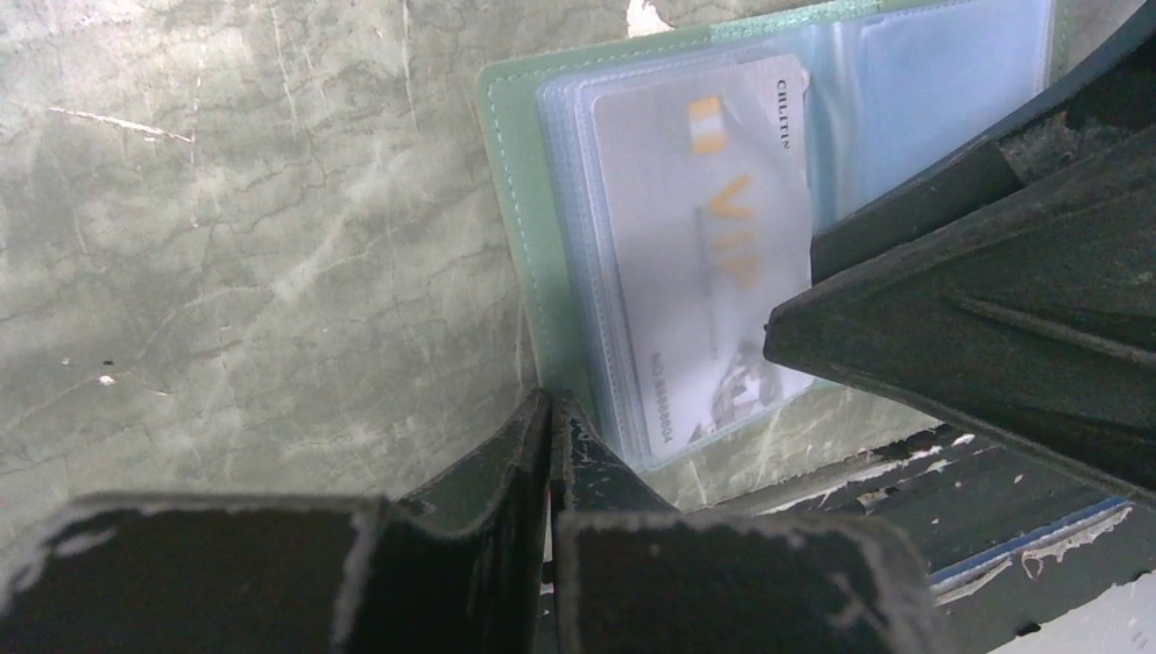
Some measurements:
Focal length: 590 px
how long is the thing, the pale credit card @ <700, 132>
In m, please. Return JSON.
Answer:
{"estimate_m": 0.085}
